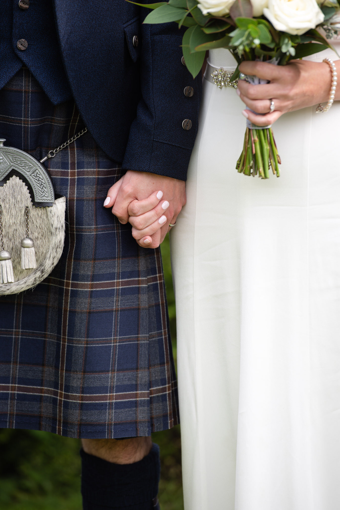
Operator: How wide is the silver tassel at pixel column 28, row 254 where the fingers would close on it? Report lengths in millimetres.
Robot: Approximately 21 mm
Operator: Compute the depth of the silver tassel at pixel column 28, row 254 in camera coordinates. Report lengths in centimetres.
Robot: Approximately 119.0 cm
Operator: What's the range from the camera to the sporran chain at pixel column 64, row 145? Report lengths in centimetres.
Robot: Approximately 123.5 cm
